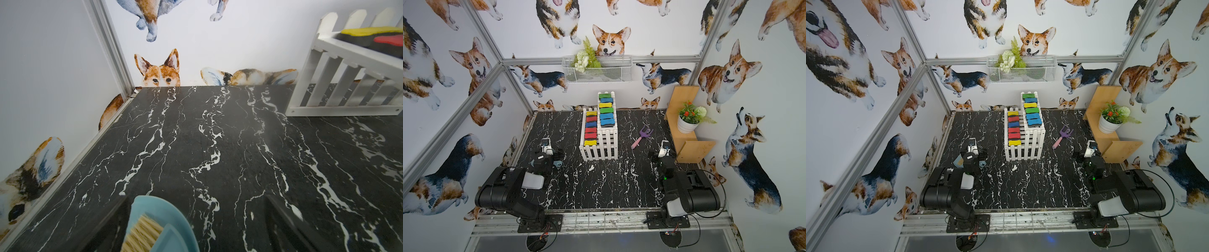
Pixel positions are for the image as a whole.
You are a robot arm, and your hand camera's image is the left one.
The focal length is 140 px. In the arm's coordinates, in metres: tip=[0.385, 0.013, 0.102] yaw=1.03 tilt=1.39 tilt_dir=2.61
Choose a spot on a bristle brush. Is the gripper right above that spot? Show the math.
Bristle brush: pixel (141, 231)
Where the gripper would land: (202, 247)
Gap right in the picture ≈ -0.070 m
Gap up in the picture ≈ 0.013 m
Picture right, in the arm's axes = (cos(yaw), sin(yaw)) = (cos(1.03), sin(1.03)) = (0.515, 0.857)
Picture up, in the arm's axes = (-sin(yaw), cos(yaw)) = (-0.857, 0.515)
Move = gap right × picture right + gap up × picture up = -0.070 × (0.515, 0.857) + 0.013 × (-0.857, 0.515) = (-0.047, -0.053) m
Target = tip + move = (0.385, 0.013) + (-0.047, -0.053) = (0.338, -0.040) m
Length of the move = √((-0.047)² + (-0.053)²) = 0.071 m
Lined up (within 0.02 m)? 0.071 ≥ 0.02, so no
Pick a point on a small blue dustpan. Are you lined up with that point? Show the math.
Small blue dustpan: pixel (165, 218)
Where the gripper would land: (202, 247)
Gap right in the picture ≈ -0.043 m
Gap up in the picture ≈ 0.025 m
Picture right, in the arm's axes = (cos(yaw), sin(yaw)) = (cos(1.03), sin(1.03)) = (0.515, 0.857)
Picture up, in the arm's axes = (-sin(yaw), cos(yaw)) = (-0.857, 0.515)
Move = gap right × picture right + gap up × picture up = -0.043 × (0.515, 0.857) + 0.025 × (-0.857, 0.515) = (-0.044, -0.024) m
Target = tip + move = (0.385, 0.013) + (-0.044, -0.024) = (0.341, -0.011) m
Length of the move = √((-0.044)² + (-0.024)²) = 0.050 m
Lined up (within 0.02 m)? 0.050 ≥ 0.02, so no
